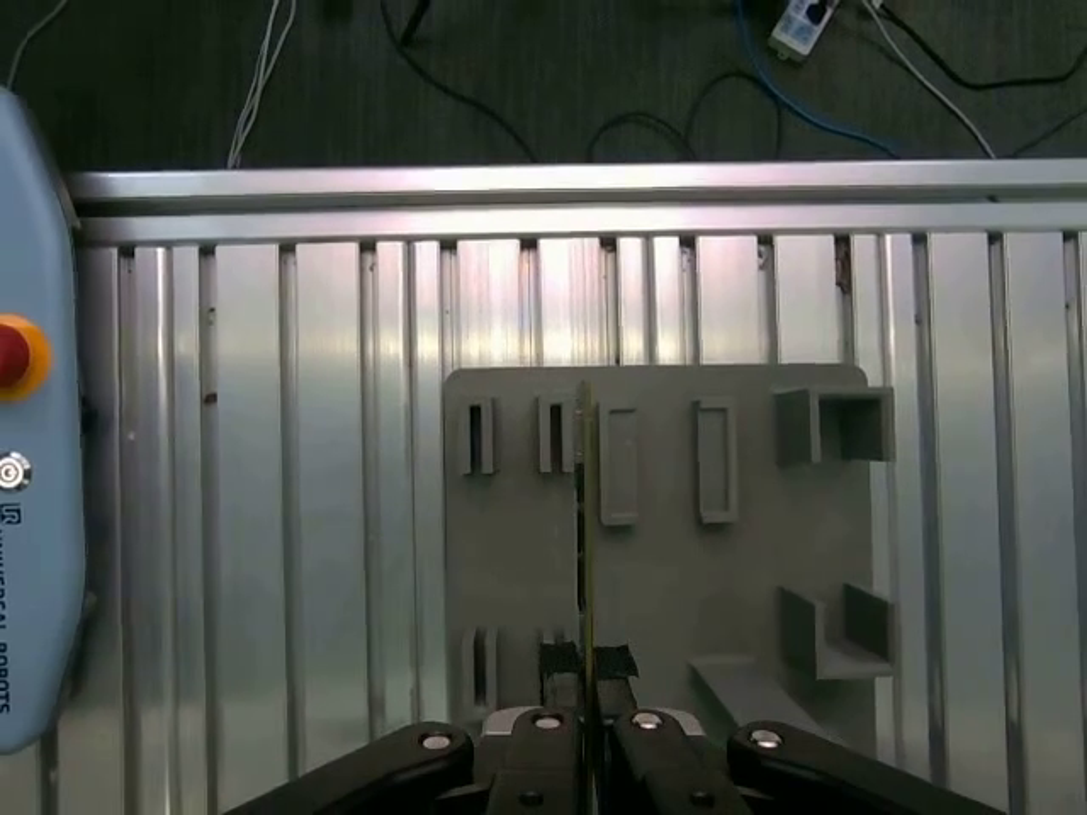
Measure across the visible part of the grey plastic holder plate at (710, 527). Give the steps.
Actual span ≈ 20.6 cm
Opposite edges: (448, 532), (870, 557)
Span in pixels = √((870 − 448)² + (557 − 532)²) = 423 px
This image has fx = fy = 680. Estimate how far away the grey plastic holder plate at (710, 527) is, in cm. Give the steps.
Distance = focal length × actual span ÷ span in pixels = 680 × 20.6 ÷ 423 = 33.1 cm
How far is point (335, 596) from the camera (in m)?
0.327
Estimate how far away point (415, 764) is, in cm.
9.6
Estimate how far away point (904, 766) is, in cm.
33.2
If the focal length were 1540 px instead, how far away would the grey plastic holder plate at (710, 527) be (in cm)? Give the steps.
Distance = focal length × actual span ÷ span in pixels = 1540 × 20.6 ÷ 423 = 75.0 cm
